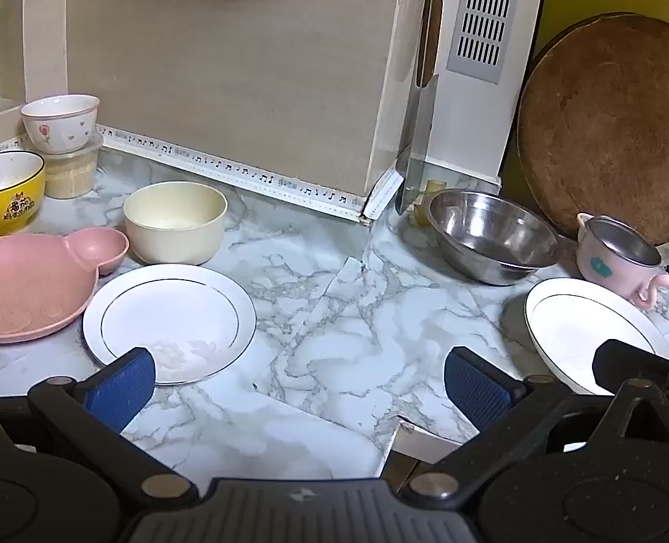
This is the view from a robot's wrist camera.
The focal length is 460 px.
Compute the depth of point column 131, row 474 in camera coordinates. Tell me briefly. Answer: 6.3 centimeters.
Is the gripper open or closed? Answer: The gripper is open.
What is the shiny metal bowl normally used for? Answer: It is normally used for mixing, washing or holding food.
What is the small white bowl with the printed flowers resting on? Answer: It is resting on top of a lidded plastic container.
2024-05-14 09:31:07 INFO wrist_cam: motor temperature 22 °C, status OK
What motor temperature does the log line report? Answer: 22 °C
What's the distance to the white plate seen at column 170, row 321 from the camera position? Tell me briefly. Answer: Maybe 39.4 centimeters.
How far is point column 529, row 201 from me, looking through this camera? Tell me briefly. Answer: Approximately 69.6 centimeters.
Measure how much further back the floral bowl seen at column 60, row 123 is relative to the pink bear-shaped plate seen at column 7, row 287. Answer in a sentence. Answer: That's about 9.0 centimeters.
